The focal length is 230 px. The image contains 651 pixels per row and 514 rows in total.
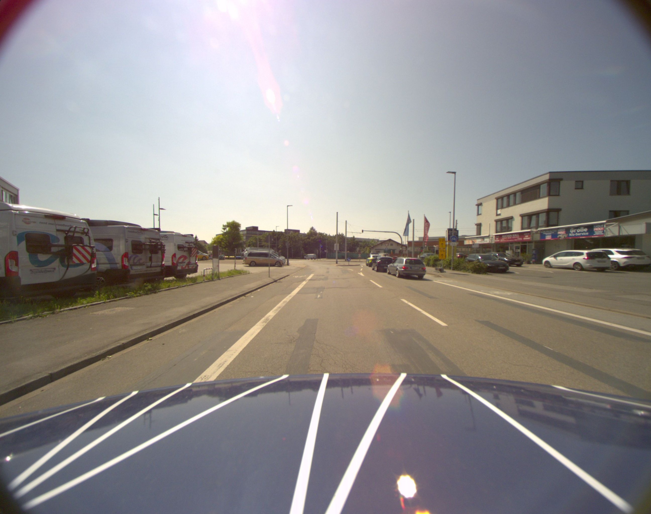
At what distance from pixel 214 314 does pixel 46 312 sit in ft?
12.2

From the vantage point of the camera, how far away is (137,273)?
28.8ft

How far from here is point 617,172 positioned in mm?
26089

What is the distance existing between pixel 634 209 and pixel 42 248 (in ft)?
158

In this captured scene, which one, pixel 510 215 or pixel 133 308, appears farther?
pixel 510 215

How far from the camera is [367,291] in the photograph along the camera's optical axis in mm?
10677

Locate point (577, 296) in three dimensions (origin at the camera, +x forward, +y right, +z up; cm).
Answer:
(934, 1023, -151)

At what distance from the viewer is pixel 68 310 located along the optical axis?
6.03 meters

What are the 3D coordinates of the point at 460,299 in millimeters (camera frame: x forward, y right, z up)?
(8699, 5094, -1530)

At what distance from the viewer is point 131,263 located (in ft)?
27.9

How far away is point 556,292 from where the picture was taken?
1047cm

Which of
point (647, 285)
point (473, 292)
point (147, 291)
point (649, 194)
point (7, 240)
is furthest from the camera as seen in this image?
point (649, 194)

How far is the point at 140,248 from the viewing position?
10132 mm

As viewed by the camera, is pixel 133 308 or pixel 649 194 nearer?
pixel 133 308

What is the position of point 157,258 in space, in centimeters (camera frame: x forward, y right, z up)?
(985, -730, 7)

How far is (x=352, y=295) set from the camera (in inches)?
377

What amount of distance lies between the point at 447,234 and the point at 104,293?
27.1 meters

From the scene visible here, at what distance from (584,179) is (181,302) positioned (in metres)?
40.7

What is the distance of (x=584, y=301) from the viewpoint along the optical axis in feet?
28.0

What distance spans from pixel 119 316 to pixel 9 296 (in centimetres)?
217

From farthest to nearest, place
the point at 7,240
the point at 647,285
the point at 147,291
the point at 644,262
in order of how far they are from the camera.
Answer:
the point at 644,262
the point at 647,285
the point at 147,291
the point at 7,240

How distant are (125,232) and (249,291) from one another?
509cm

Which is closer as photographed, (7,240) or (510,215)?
(7,240)
